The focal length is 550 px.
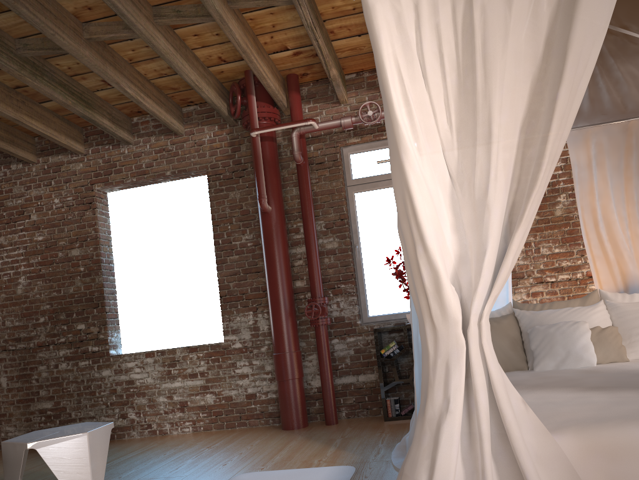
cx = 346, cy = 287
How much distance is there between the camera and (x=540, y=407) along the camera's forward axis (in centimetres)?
226

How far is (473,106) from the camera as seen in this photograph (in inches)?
70.7

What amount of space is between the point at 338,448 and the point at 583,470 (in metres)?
2.57

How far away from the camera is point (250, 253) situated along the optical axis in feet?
18.4

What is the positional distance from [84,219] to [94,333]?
1.24 m

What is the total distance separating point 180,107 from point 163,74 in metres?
0.68

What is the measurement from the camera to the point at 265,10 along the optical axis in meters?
4.32

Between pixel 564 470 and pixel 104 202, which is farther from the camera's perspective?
pixel 104 202

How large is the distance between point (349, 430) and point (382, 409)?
597mm

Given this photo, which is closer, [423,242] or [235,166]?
[423,242]

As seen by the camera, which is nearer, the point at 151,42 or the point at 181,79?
the point at 151,42

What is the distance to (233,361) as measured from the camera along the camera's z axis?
18.3 feet

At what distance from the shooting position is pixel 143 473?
13.5 ft

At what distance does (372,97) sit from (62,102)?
2826 millimetres

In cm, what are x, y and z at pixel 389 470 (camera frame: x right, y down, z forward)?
(27, 113, 341)

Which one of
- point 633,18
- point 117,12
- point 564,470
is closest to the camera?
point 564,470

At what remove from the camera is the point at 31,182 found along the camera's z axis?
20.0 feet

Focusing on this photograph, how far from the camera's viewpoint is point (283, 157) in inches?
220

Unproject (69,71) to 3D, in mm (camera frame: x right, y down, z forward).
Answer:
(-2459, -1906, 4863)

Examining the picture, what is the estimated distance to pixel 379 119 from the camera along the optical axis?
4.93m

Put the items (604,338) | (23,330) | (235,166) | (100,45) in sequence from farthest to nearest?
(23,330), (235,166), (100,45), (604,338)

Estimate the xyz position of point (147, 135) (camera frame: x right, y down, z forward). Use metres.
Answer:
(-2.13, -1.62, 5.85)

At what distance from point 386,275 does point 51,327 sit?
3675 mm
